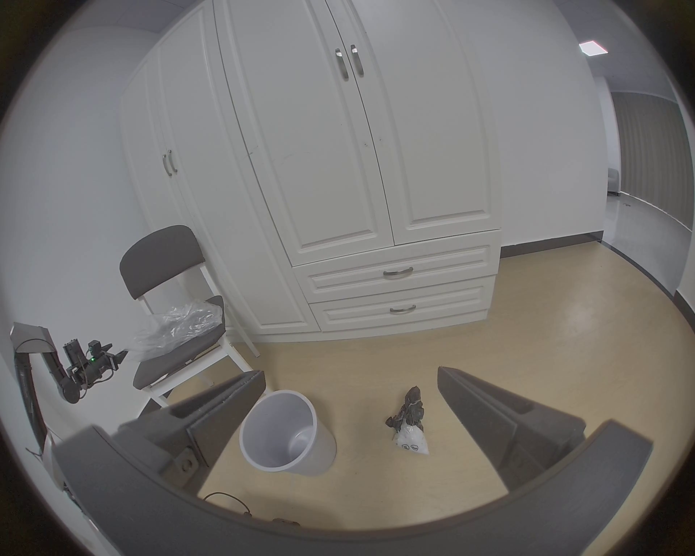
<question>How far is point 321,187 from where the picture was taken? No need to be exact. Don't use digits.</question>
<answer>Fifty-six centimetres.</answer>
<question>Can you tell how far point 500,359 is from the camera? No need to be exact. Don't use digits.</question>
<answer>Fifty-eight centimetres.</answer>
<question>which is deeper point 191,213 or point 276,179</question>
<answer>Point 191,213.</answer>
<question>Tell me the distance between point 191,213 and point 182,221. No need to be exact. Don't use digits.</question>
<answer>Nine centimetres.</answer>
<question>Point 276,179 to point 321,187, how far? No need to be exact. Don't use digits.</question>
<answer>Sixteen centimetres.</answer>
